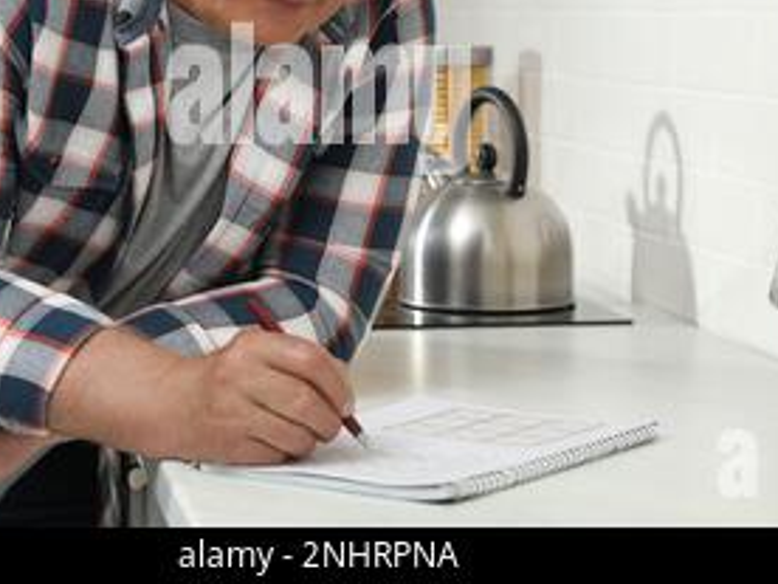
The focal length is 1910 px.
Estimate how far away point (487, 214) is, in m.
2.059
